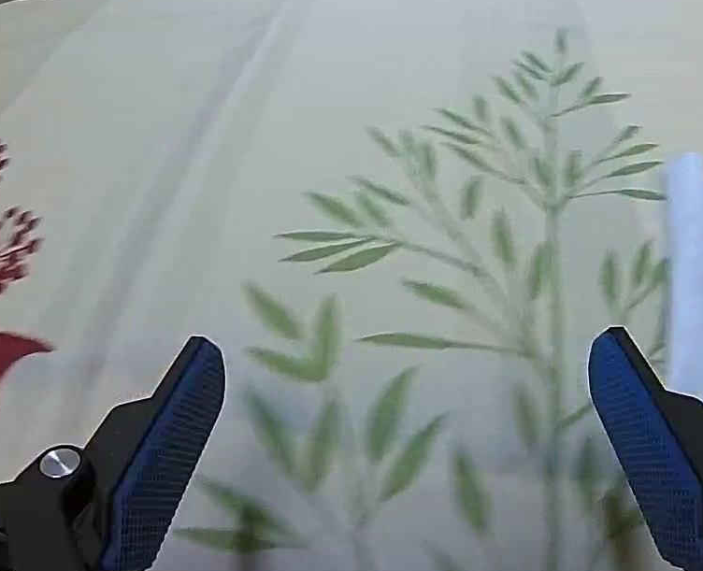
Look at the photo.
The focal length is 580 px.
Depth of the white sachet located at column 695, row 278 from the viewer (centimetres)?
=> around 14.2 centimeters
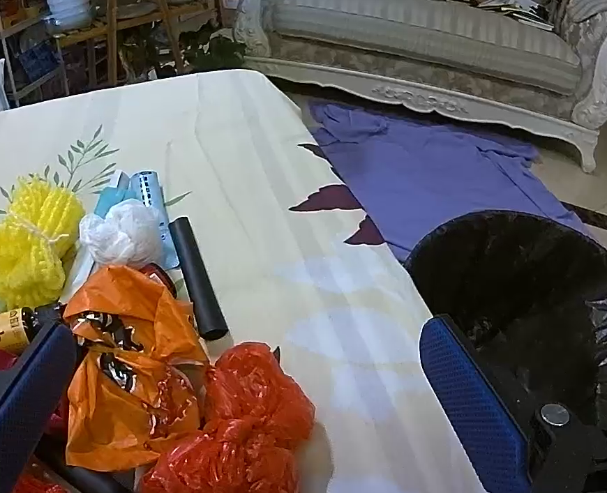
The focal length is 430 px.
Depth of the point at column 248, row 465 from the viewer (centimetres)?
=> around 12.6 centimeters
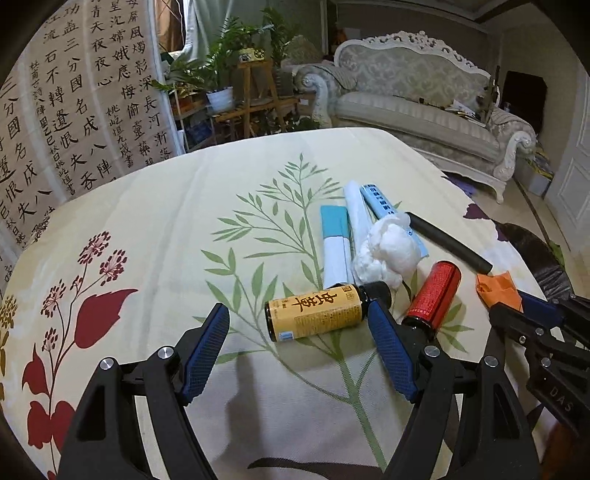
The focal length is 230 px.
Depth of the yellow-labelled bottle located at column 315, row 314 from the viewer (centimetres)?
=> around 11.4 centimeters
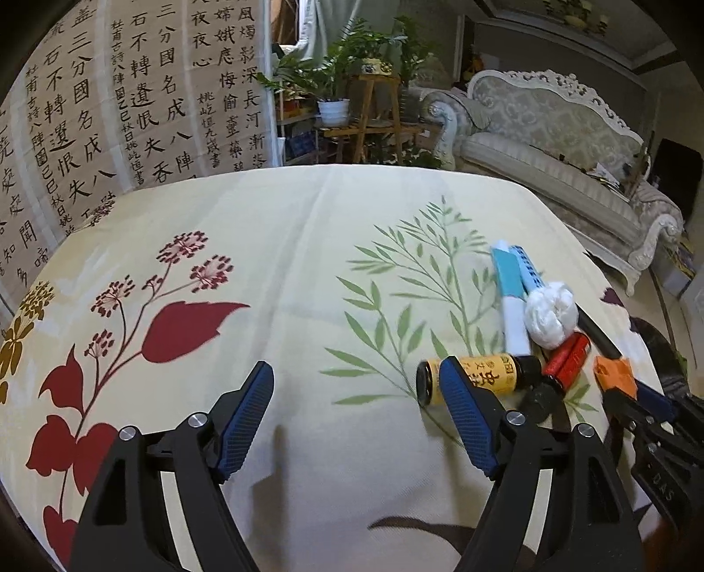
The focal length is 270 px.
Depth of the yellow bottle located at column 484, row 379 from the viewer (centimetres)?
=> around 11.7 centimeters
